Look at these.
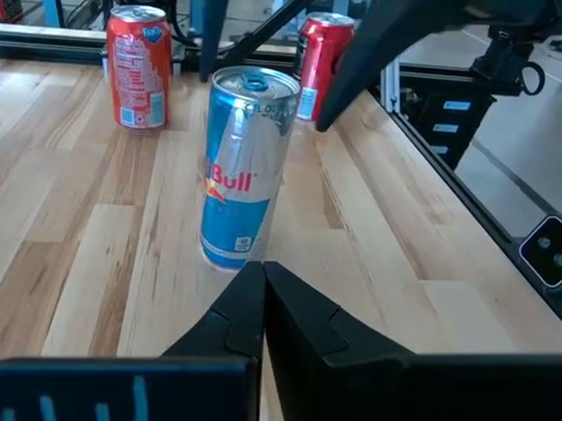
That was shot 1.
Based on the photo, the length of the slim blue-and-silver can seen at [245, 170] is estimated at 144mm.
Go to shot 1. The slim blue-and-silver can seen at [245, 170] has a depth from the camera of 239mm.
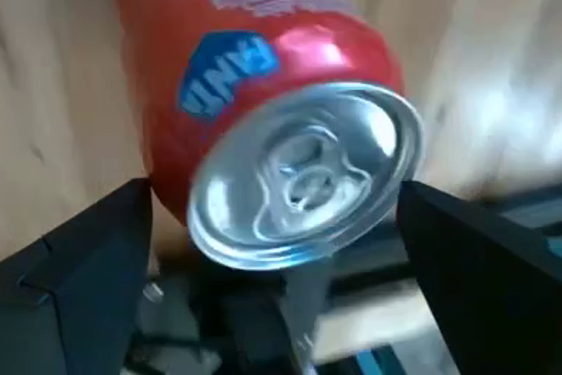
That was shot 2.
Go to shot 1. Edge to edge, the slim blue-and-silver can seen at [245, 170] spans 51mm.
